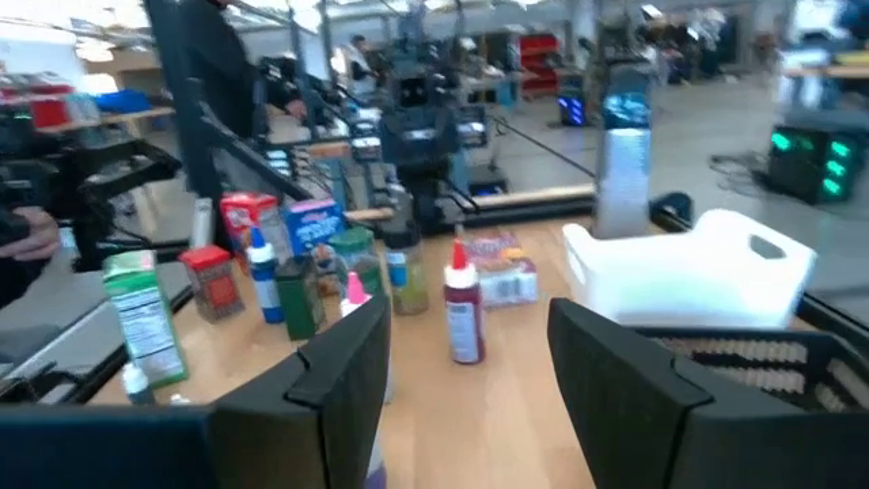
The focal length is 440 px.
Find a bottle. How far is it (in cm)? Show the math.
Location: (463, 296)
Edge pixels: (459, 239), (466, 363)
Size in pixels = √((466 − 459)² + (363 − 239)²) = 124 px
Actual size ≈ 11.9 cm
Depth = focal length × actual size ÷ size in pixels = 440 × 11.9 ÷ 124 = 42.2 cm
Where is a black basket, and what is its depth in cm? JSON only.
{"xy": [801, 366], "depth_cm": 32.9}
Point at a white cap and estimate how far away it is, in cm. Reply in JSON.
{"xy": [133, 378], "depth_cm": 39.9}
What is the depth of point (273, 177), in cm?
74.1
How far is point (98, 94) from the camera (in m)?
3.80
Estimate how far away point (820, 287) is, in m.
1.99
